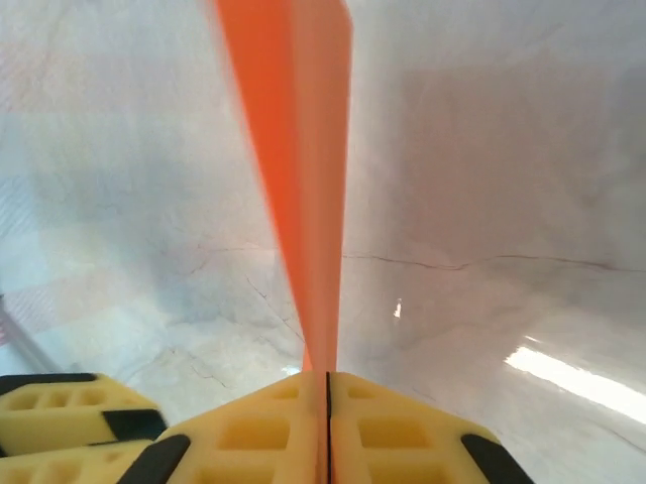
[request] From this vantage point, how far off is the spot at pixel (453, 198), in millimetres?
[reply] 117 millimetres.
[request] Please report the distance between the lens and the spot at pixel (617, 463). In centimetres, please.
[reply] 10.6 centimetres.
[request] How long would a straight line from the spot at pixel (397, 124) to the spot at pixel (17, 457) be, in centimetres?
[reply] 16.4 centimetres.
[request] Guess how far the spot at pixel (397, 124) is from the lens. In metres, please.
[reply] 0.122 metres.
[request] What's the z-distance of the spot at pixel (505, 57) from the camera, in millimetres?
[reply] 100 millimetres.
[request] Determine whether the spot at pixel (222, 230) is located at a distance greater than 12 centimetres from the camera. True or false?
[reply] True.
